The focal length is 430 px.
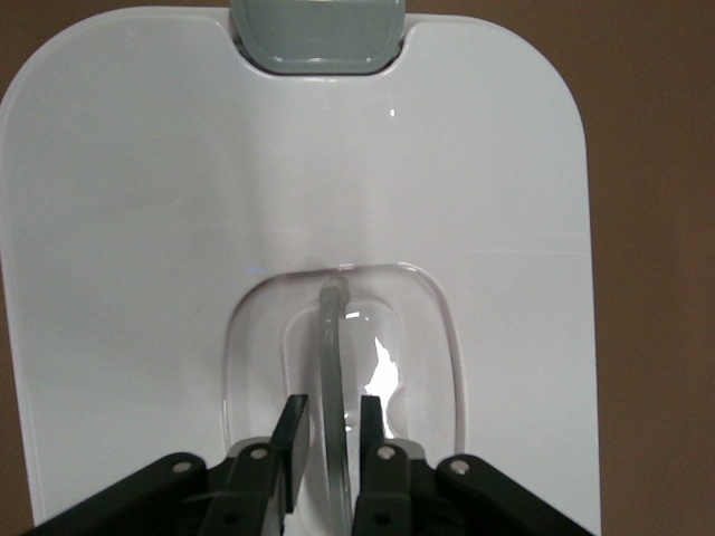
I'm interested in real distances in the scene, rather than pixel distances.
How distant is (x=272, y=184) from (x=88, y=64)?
0.238 ft

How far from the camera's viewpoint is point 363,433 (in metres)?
0.132

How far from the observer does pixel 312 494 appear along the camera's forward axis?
0.589 ft

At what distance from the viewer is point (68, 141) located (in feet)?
0.484

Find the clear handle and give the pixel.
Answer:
(331, 323)

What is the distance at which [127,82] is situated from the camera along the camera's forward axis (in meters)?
0.149

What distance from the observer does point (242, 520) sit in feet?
0.281

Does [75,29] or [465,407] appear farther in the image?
[465,407]

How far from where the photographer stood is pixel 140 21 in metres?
0.148

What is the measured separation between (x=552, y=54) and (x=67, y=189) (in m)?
0.360

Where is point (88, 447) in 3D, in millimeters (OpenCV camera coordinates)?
(-99, 64, 157)

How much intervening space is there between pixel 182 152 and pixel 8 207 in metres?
0.061

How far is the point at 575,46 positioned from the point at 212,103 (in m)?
0.330

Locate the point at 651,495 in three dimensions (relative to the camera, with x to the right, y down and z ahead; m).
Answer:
(0.266, 0.203, 0.392)

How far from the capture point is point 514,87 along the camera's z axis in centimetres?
17.8

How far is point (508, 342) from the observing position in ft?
0.614

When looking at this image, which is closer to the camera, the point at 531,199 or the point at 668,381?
the point at 531,199
